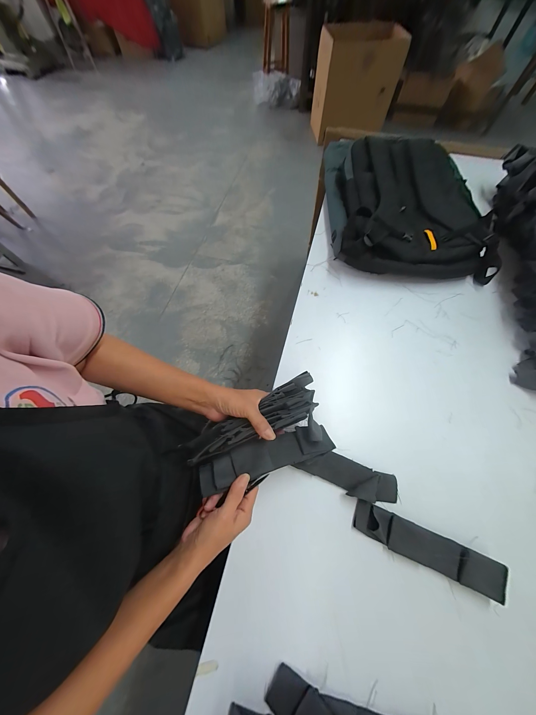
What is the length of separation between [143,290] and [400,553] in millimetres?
1871

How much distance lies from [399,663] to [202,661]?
0.834 feet

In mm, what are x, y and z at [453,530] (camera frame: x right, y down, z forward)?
(291, 272, 359)

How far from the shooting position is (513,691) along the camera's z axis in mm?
285

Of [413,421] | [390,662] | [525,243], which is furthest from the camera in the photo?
[525,243]

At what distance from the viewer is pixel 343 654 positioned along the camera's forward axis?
29.8cm

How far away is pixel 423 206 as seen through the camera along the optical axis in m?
0.594

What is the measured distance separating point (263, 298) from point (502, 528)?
141.5 cm

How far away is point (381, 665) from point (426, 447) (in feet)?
0.990

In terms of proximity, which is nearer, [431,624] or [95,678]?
[95,678]

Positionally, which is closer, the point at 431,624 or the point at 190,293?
the point at 431,624

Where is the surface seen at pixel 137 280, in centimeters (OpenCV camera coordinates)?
(-97.0, -57.5, 170.3)

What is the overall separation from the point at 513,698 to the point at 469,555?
0.146 m

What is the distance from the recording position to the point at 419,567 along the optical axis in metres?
0.336

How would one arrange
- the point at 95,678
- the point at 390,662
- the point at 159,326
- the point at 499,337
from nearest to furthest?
the point at 95,678 → the point at 390,662 → the point at 499,337 → the point at 159,326

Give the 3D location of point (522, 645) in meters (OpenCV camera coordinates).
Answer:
(0.333, 0.377, 0.299)

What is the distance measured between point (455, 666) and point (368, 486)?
22.4cm

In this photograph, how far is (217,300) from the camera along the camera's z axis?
151.3 centimetres

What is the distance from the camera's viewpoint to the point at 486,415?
0.429 metres

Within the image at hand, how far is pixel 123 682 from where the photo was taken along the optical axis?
2.626ft

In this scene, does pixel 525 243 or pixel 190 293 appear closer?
pixel 525 243

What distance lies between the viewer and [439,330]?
0.506m

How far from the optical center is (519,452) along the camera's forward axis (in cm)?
40.6
